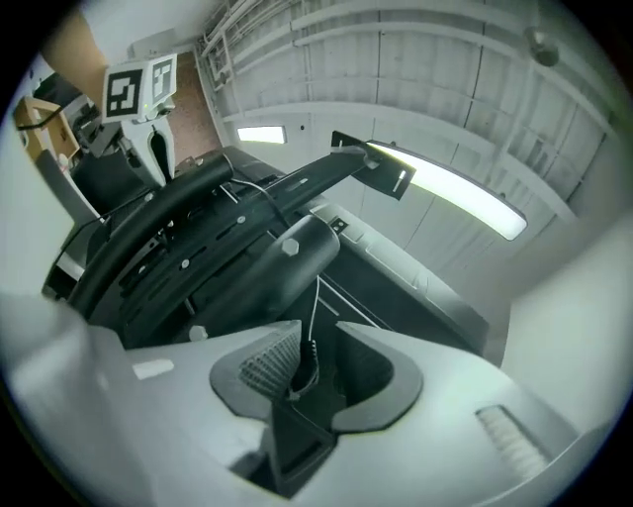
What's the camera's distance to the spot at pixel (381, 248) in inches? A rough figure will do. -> It's 12 inches away.
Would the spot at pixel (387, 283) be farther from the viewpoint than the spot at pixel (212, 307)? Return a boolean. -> True
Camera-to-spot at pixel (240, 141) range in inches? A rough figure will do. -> Looks like 93 inches.
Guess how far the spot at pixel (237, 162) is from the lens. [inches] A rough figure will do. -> Roughly 17 inches.
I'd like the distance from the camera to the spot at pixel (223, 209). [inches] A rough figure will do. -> 8 inches from the camera.
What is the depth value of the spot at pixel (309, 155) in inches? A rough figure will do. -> Estimated at 69 inches.
